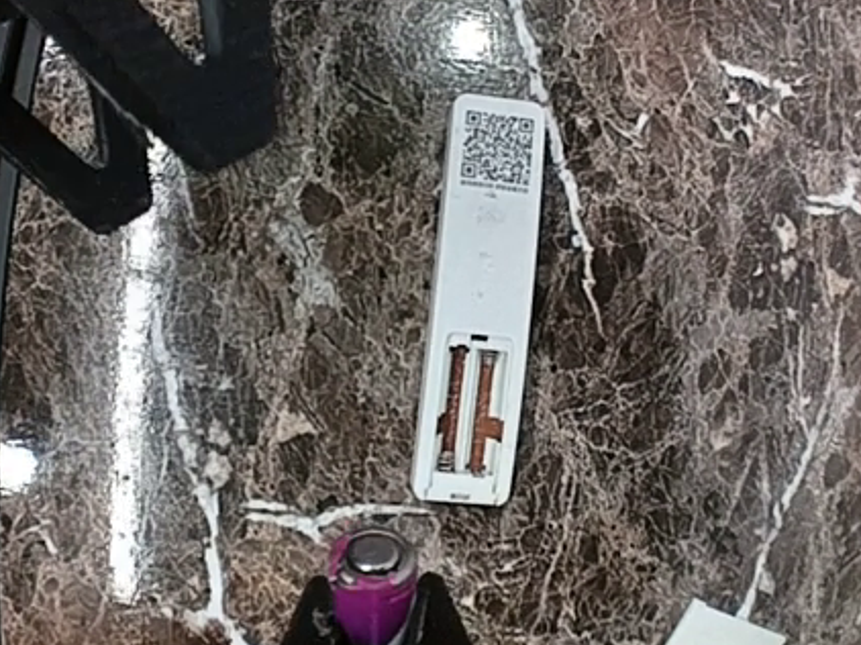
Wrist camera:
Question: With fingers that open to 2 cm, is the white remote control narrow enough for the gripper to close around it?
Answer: No.

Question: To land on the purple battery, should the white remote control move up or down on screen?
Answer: Down.

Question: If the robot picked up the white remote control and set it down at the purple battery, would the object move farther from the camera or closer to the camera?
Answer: Closer.

